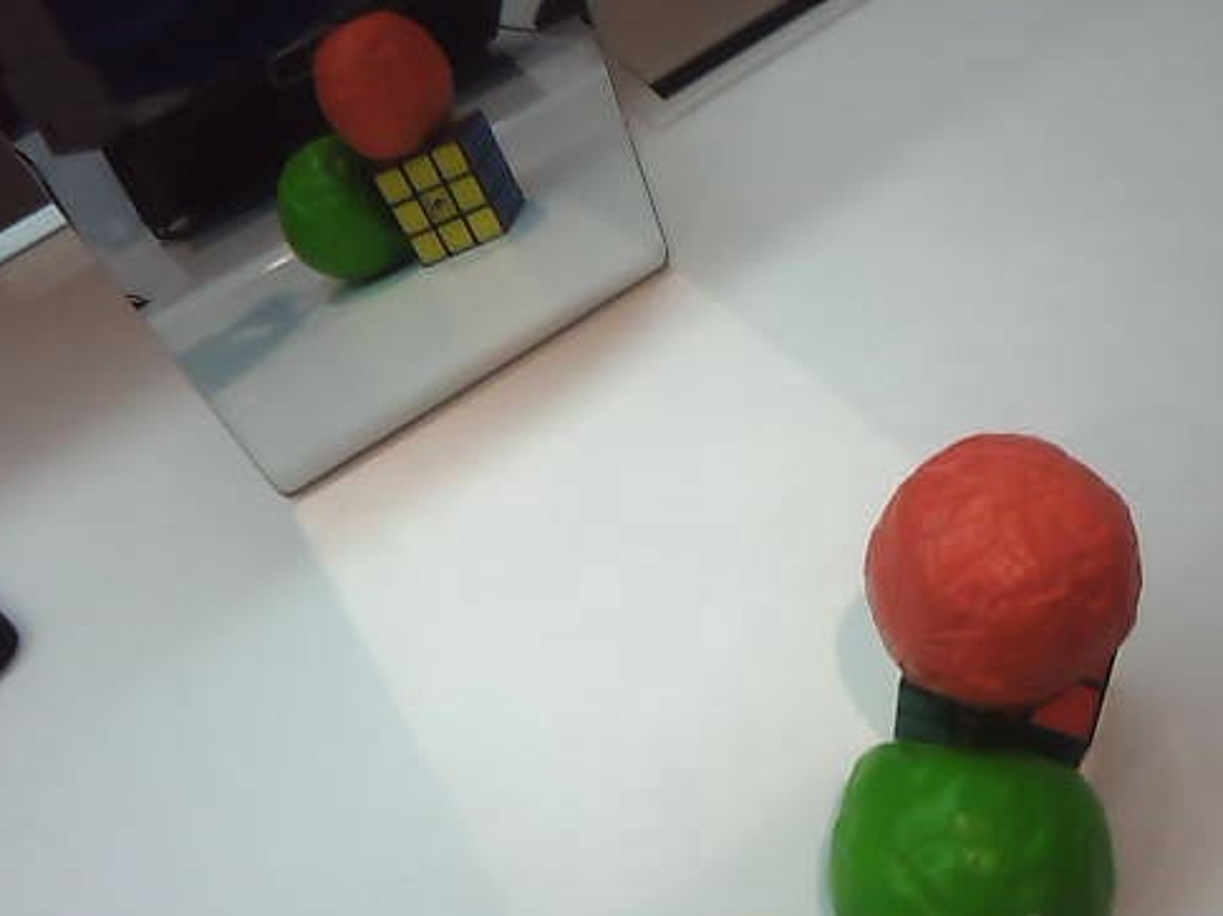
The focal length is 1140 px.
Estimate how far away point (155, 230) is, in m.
0.39
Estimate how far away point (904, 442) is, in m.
0.45
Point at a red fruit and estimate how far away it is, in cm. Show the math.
Pixel: (1004, 574)
Endpoints: (880, 632), (1126, 509)
Size in the image = √((1126 - 880)² + (632 - 509)²) = 275 px
Physical size ≈ 7.0 cm
Distance = focal length · physical size / size in the image = 1140 · 7.0 / 275 = 29.0 cm
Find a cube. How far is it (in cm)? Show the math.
Pixel: (455, 200)
Endpoints: (400, 223), (506, 164)
Size in the image = √((506 - 400)² + (223 - 164)²) = 121 px
Physical size ≈ 4.8 cm
Distance = focal length · physical size / size in the image = 1140 · 4.8 / 121 = 45.2 cm
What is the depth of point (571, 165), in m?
0.46
